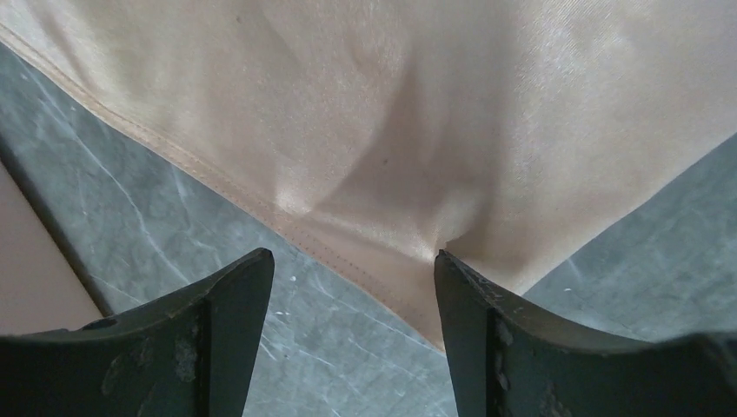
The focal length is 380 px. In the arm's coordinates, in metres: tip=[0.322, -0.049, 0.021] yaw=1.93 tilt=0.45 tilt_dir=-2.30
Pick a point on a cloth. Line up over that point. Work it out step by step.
Cloth: at (413, 128)
Going straight down, the gripper lands at: (357, 242)
Offset right in the picture ≈ 0.020 m
Offset up in the picture ≈ 0.050 m
Picture right, in the arm's axes = (cos(yaw), sin(yaw)) = (cos(1.93), sin(1.93)) = (-0.352, 0.936)
Picture up, in the arm's axes = (-sin(yaw), cos(yaw)) = (-0.936, -0.352)
Move = offset right × picture right + offset up × picture up = 0.020 × (-0.352, 0.936) + 0.050 × (-0.936, -0.352) = (-0.054, 0.001) m
New position = tip + move = (0.322, -0.049) + (-0.054, 0.001) = (0.268, -0.048) m
Distance to move = √((-0.054)² + 0.001²) = 0.054 m
Lined up before the move (within 0.02 m)? 0.054 ≥ 0.02, so no
